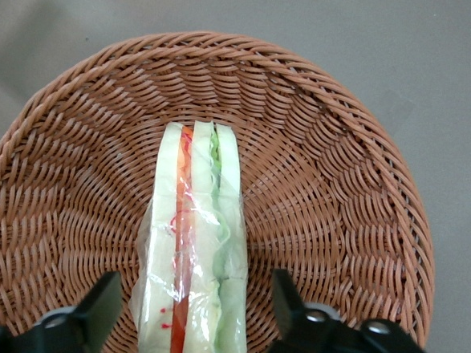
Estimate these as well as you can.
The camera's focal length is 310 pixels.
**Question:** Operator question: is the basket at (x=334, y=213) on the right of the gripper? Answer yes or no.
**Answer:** Yes

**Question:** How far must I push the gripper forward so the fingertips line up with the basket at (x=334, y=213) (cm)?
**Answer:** About 6.5cm

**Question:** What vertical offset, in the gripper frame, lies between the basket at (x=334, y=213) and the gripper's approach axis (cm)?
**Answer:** 0.7cm up

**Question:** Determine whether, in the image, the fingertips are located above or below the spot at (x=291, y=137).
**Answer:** Below

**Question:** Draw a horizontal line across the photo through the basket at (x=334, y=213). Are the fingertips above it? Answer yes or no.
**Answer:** No

